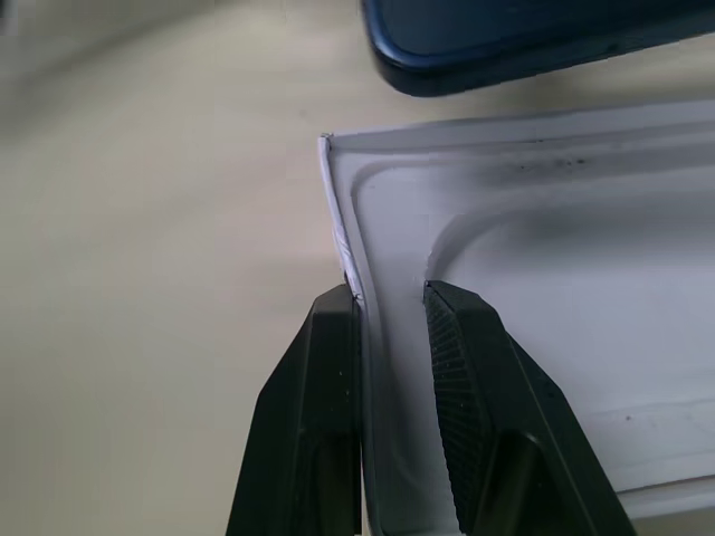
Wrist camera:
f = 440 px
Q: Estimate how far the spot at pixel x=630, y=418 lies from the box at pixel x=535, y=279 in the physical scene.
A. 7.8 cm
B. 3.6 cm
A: B
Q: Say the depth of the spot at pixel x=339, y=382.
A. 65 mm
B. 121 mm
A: A
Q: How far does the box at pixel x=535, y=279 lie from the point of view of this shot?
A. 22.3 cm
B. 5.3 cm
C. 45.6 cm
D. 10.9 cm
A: D
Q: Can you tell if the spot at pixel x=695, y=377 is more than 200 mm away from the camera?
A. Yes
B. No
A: B
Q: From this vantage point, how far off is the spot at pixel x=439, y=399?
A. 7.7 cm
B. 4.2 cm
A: A
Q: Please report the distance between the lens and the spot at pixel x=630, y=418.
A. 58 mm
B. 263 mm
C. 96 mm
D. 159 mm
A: C
